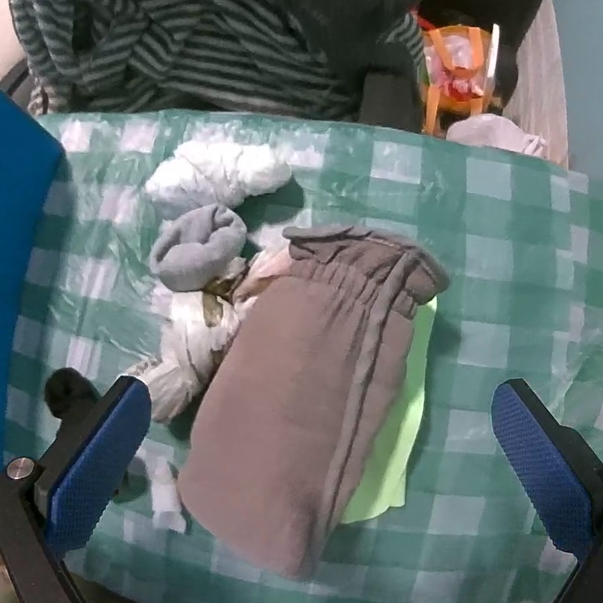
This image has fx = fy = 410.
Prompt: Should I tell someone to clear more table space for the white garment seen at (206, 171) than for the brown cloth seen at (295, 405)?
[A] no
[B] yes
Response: [A]

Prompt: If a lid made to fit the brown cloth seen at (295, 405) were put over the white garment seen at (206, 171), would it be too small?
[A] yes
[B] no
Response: [B]

